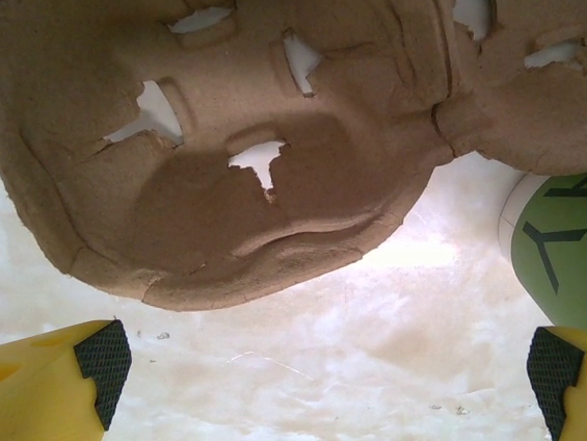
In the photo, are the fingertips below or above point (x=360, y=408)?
above
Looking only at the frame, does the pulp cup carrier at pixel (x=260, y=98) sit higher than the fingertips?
yes
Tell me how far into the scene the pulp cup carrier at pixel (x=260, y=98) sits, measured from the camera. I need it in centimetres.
13.9 centimeters
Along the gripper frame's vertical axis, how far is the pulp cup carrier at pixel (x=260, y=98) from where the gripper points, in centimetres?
4.0 centimeters up
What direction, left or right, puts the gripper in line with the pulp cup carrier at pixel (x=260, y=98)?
left
